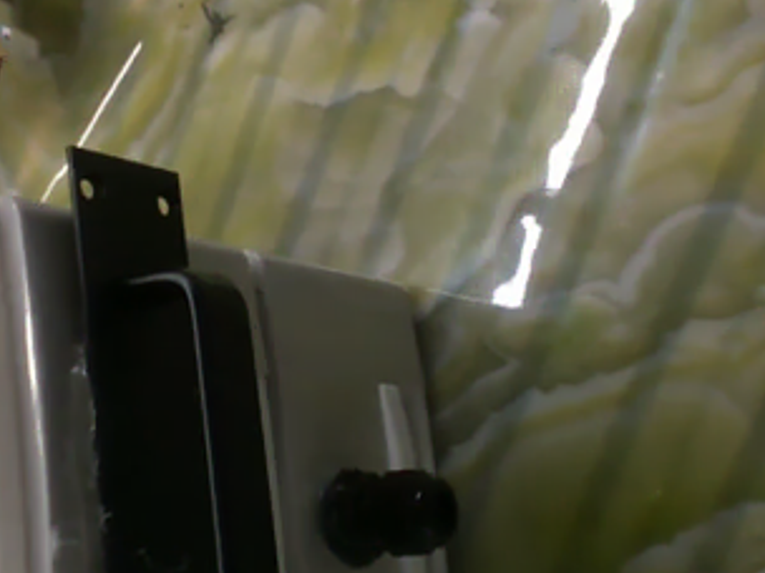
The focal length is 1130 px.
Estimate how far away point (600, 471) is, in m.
0.377
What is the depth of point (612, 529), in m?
0.373
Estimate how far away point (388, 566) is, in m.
0.363
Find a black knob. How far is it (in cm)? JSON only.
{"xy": [391, 513], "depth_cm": 32.9}
